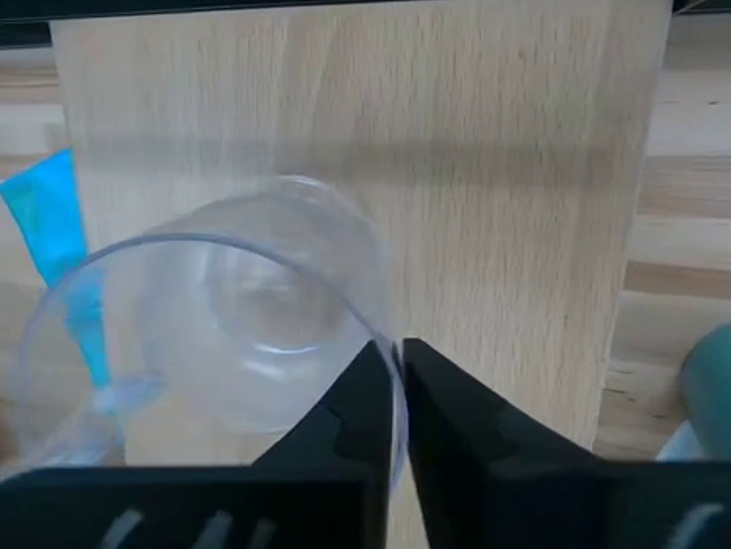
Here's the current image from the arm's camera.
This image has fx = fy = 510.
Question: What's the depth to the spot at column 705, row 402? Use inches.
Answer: I'd say 10.2 in.

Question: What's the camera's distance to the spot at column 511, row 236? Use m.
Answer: It's roughly 0.152 m from the lens.

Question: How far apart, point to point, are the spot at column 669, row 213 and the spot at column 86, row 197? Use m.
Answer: Just about 0.281 m.

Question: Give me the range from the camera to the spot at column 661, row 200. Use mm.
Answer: Roughly 270 mm from the viewpoint.

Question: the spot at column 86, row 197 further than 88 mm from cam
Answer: yes

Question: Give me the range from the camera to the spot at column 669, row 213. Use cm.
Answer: The spot at column 669, row 213 sits about 27.1 cm away.

